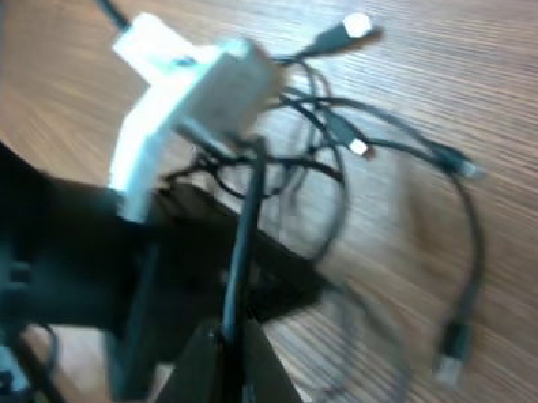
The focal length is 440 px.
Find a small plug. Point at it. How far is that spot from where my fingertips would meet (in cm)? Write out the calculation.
Where the fingertips would meet: pixel (230, 339), depth ≈ 9.5 cm
Small plug: pixel (451, 353), depth ≈ 23.4 cm
Ahead = object depth - fingertip depth = 23.4 - 9.5 = 13.9 cm
Right of the fingertips ≈ 11.8 cm
Down from the fingertips ≈ 5.9 cm
Total distance = √(ahead² + right² + down²) = √(13.9² + 11.8² + 5.9²) = 19.2 cm
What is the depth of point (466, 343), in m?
0.23
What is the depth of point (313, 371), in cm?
28.0
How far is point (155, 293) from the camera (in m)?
0.14
